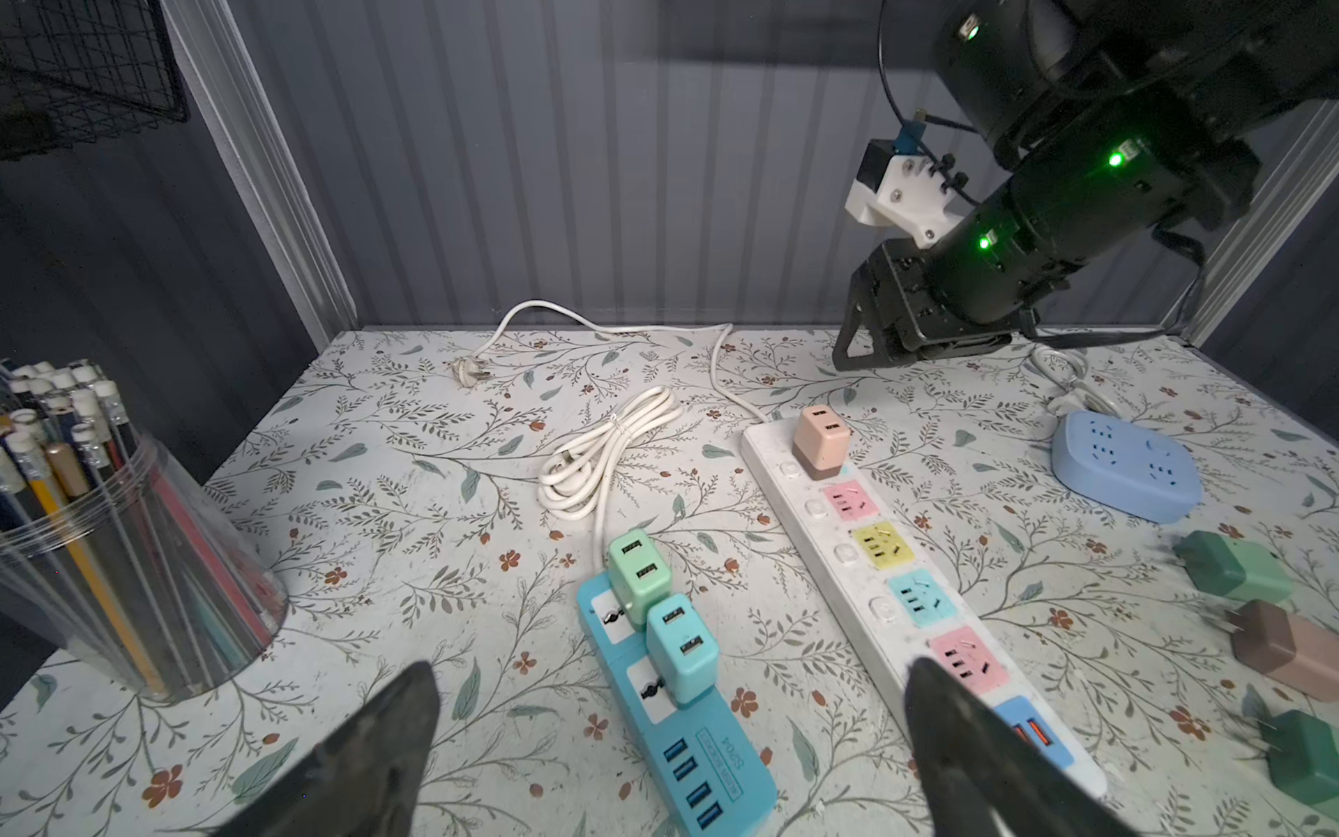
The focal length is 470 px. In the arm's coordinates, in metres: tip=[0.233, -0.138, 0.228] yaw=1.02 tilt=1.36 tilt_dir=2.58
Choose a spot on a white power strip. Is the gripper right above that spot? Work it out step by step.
White power strip: pixel (904, 614)
Spot straight below the gripper: below the picture
Gap right in the picture ≈ 0.164 m
Gap up in the picture ≈ 0.122 m
Picture right, in the arm's axes = (cos(yaw), sin(yaw)) = (cos(1.02), sin(1.02)) = (0.523, 0.852)
Picture up, in the arm's axes = (-sin(yaw), cos(yaw)) = (-0.852, 0.523)
Move = gap right × picture right + gap up × picture up = 0.164 × (0.523, 0.852) + 0.122 × (-0.852, 0.523) = (-0.018, 0.204) m
Target = tip + move = (0.233, -0.138) + (-0.018, 0.204) = (0.215, 0.066) m
Distance to move = √((-0.018)² + 0.204²) = 0.205 m
Lined up (within 0.02 m)? 0.205 ≥ 0.02, so no
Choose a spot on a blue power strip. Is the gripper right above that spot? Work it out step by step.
Blue power strip: pixel (713, 780)
Spot straight below the gripper: below the picture
Gap right in the picture ≈ 0.031 m
Gap up in the picture ≈ 0.038 m
Picture right, in the arm's axes = (cos(yaw), sin(yaw)) = (cos(1.02), sin(1.02)) = (0.523, 0.852)
Picture up, in the arm's axes = (-sin(yaw), cos(yaw)) = (-0.852, 0.523)
Move = gap right × picture right + gap up × picture up = 0.031 × (0.523, 0.852) + 0.038 × (-0.852, 0.523) = (-0.016, 0.046) m
Target = tip + move = (0.233, -0.138) + (-0.016, 0.046) = (0.217, -0.092) m
Distance to move = √((-0.016)² + 0.046²) = 0.049 m
Lined up (within 0.02 m)? 0.049 ≥ 0.02, so no
